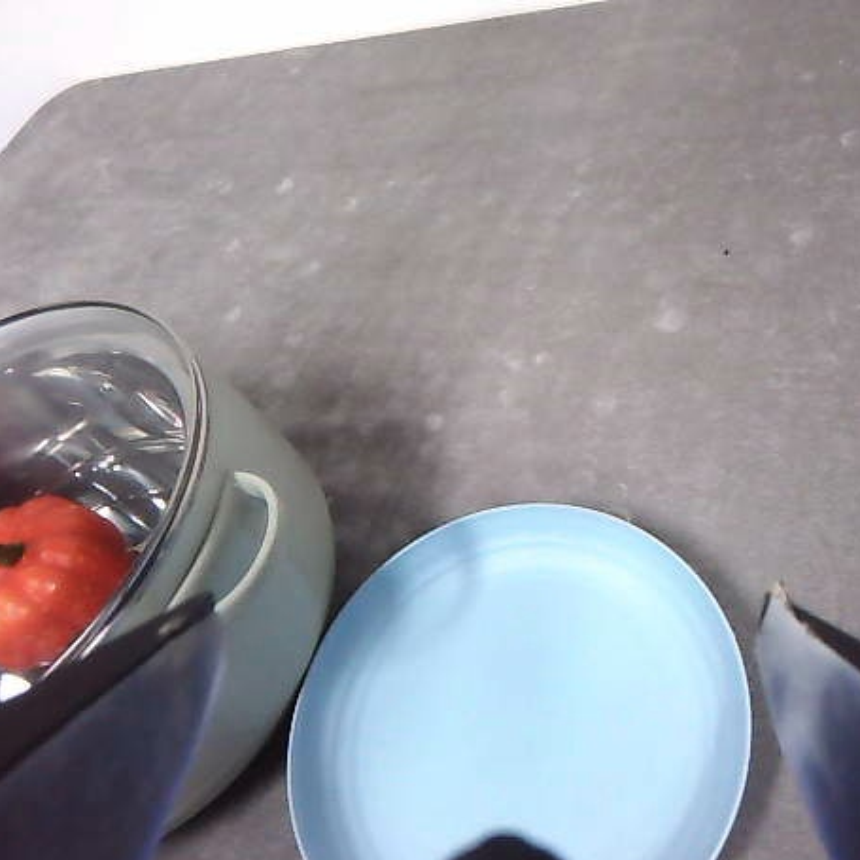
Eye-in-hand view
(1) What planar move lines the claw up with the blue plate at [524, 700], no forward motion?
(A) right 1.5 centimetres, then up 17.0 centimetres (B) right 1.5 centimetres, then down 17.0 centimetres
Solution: (B)
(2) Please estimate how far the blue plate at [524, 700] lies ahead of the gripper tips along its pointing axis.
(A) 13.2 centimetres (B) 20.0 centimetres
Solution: (B)
